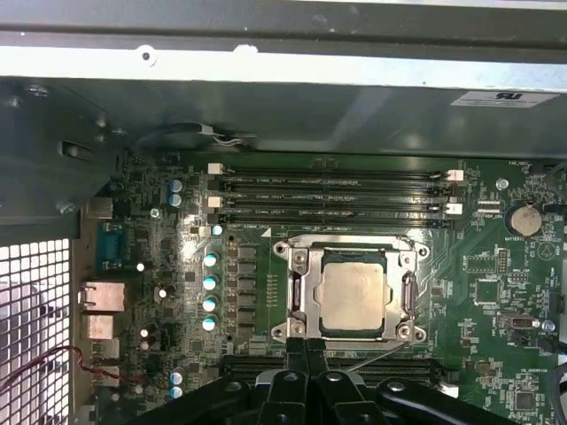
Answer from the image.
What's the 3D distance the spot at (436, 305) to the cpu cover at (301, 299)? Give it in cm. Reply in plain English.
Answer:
They're about 9.1 centimetres apart.
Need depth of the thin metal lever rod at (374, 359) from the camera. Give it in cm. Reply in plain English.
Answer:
23.1 centimetres.
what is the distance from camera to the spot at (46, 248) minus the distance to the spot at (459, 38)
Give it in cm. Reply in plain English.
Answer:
The spot at (46, 248) is farther by 9.3 centimetres.
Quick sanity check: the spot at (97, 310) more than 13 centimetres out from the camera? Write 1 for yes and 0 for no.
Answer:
1
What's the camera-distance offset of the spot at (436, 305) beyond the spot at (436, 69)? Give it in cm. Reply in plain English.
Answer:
15.2 centimetres more distance.
